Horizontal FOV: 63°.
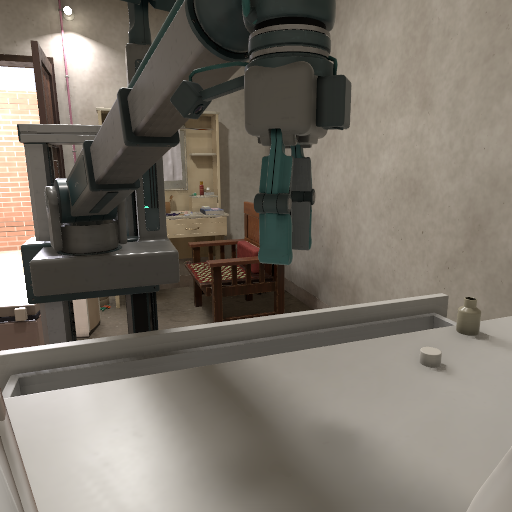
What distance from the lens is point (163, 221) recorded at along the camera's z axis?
1.208 meters

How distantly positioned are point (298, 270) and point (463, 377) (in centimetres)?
324.0

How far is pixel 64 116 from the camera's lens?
3.493 metres

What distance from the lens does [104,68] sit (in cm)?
351.7

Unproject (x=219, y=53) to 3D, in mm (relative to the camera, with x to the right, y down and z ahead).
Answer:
(-34, -186, 381)

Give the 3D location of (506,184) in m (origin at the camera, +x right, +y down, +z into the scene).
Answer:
(1.005, -0.287, 1.662)

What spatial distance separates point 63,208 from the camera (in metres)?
1.000

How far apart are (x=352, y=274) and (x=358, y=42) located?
1.464 meters

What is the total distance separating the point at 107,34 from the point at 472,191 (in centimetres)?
316.8

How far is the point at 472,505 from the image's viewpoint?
5.13 inches

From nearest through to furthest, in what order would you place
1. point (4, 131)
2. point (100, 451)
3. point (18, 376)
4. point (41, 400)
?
point (100, 451) → point (41, 400) → point (18, 376) → point (4, 131)

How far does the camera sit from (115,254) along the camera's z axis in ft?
3.395

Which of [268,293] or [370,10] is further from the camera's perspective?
[268,293]

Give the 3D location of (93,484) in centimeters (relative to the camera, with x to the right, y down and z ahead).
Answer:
(-11.5, 16.2, 29.3)

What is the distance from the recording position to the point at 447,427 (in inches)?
13.89

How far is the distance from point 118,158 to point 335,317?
1.450 ft

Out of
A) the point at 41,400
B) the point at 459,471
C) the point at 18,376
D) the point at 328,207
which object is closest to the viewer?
the point at 459,471

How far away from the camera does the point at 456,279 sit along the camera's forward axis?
1.948 metres

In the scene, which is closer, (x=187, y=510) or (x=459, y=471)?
(x=187, y=510)

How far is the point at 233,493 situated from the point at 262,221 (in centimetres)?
19.3

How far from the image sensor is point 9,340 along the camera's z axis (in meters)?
1.677

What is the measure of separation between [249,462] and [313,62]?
29.8 centimetres

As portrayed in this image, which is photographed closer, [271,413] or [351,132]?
[271,413]
